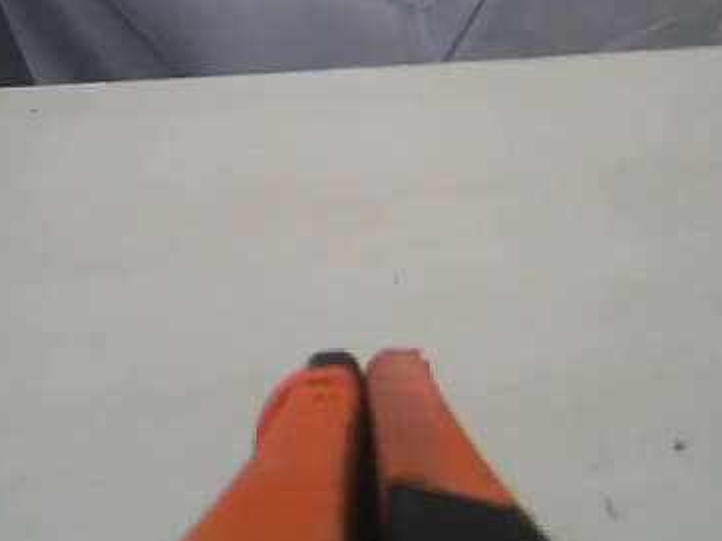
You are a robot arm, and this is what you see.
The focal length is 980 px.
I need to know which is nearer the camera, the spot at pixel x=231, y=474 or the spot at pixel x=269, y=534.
the spot at pixel x=269, y=534
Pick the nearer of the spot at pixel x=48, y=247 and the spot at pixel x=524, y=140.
the spot at pixel x=48, y=247
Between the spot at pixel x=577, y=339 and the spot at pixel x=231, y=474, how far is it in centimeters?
approximately 16.4 cm
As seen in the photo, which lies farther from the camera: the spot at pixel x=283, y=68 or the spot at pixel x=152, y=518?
the spot at pixel x=283, y=68
